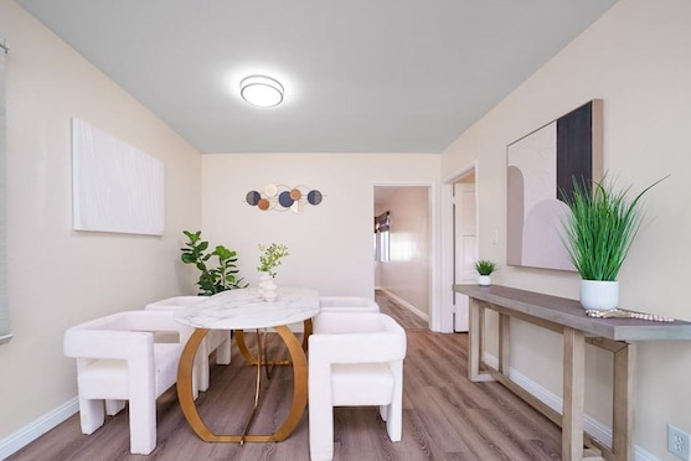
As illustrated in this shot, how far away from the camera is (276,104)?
7.58ft

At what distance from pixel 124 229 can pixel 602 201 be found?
10.4 ft

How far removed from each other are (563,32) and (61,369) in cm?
371

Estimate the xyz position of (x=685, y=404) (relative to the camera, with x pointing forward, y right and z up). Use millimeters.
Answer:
(1260, 1475, -766)

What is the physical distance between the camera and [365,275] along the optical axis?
379cm

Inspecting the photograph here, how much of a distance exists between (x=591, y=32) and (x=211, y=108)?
2.77 m

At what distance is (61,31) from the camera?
1660 mm

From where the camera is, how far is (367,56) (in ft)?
6.31

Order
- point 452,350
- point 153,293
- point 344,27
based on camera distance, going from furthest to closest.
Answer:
point 452,350 > point 153,293 > point 344,27

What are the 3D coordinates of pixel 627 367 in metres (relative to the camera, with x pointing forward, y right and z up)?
(1.37, 1.34, -0.66)

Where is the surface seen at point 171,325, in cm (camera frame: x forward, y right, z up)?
(187, -123, -67)

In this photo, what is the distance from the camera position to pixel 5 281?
1326mm

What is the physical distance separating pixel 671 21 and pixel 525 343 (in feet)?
6.58

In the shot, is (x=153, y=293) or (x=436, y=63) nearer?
(x=436, y=63)

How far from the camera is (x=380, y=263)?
833 centimetres

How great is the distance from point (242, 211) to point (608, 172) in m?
3.56

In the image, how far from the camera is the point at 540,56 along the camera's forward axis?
1.99 m

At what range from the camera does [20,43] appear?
151cm

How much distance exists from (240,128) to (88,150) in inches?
54.8

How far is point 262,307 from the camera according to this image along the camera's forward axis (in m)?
1.71

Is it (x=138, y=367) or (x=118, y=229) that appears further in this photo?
(x=118, y=229)

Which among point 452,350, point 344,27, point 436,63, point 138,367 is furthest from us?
point 452,350
